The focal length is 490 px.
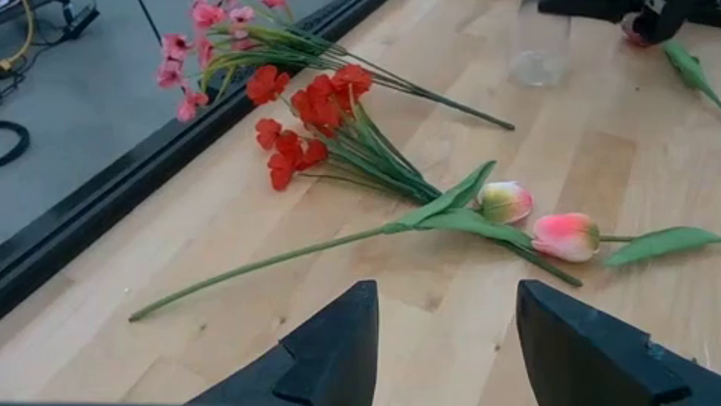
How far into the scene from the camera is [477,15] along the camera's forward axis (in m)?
0.62

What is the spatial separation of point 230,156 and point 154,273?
13.2 centimetres

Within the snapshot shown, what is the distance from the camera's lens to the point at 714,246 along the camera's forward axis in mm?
339

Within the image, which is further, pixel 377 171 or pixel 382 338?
pixel 377 171

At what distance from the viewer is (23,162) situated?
76.99 inches

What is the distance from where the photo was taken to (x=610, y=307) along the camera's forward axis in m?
0.31

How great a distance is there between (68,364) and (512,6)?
0.62m

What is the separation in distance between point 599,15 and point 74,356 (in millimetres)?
493

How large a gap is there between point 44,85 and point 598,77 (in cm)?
252.9

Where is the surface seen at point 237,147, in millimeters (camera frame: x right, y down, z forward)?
(-110, -50, 456)

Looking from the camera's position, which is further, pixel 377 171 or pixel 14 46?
pixel 14 46

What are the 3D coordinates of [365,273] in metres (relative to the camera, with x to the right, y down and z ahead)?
(0.004, 0.050, 0.345)

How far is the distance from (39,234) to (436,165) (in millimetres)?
307

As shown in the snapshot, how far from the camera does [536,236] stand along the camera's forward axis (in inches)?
13.19

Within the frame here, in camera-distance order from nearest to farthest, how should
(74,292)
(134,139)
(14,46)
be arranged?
1. (74,292)
2. (134,139)
3. (14,46)

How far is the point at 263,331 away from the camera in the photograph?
31.8 cm

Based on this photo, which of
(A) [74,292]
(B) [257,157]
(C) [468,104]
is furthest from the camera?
(C) [468,104]

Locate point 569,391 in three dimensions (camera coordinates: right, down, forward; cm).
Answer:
(3.5, 3.1, 7.7)

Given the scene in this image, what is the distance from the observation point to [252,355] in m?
0.31

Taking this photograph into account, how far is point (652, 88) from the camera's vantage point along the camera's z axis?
0.49 meters

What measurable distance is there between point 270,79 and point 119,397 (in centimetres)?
26.0

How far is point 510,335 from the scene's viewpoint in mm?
301

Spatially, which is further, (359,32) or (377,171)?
(359,32)
